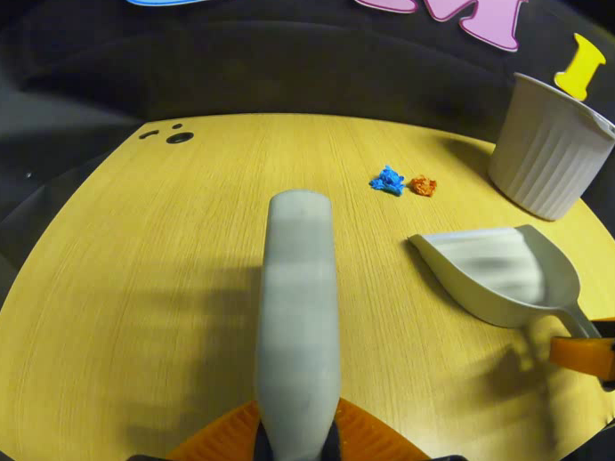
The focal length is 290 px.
In camera coordinates, the spot at (489,407) has a depth of 165 mm.
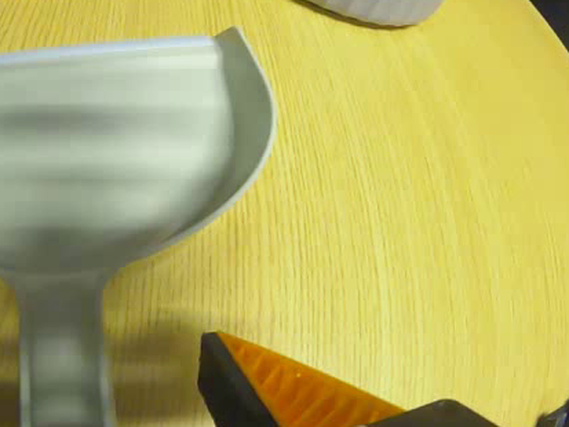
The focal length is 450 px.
In camera coordinates, the spot at (175,251) has a depth of 199 mm.
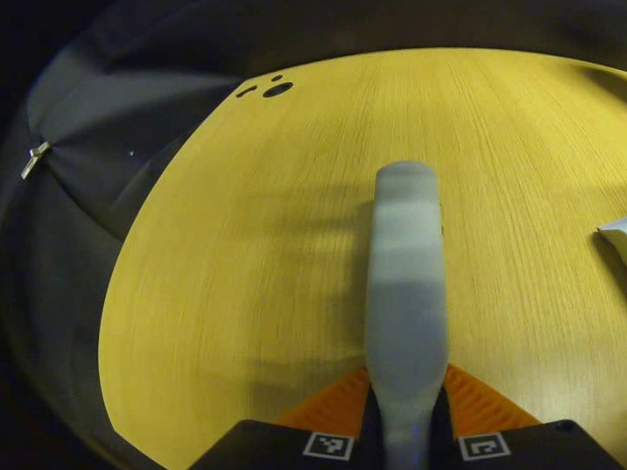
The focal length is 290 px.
In camera coordinates, the spot at (366,129) has a depth of 282 mm.
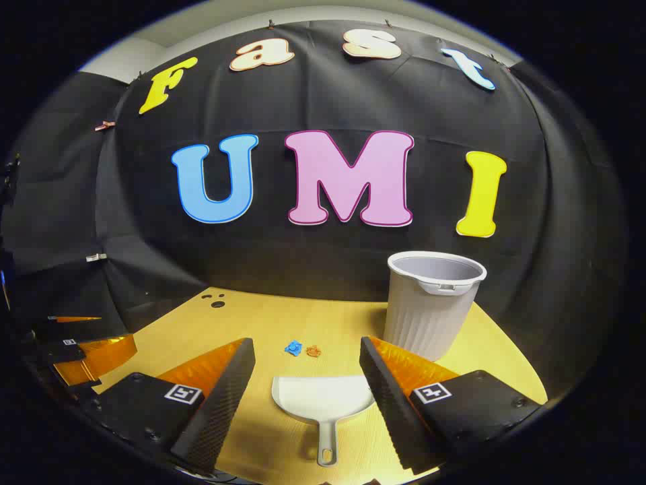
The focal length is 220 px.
In camera coordinates, the spot at (305,313) has a depth of 678 mm.
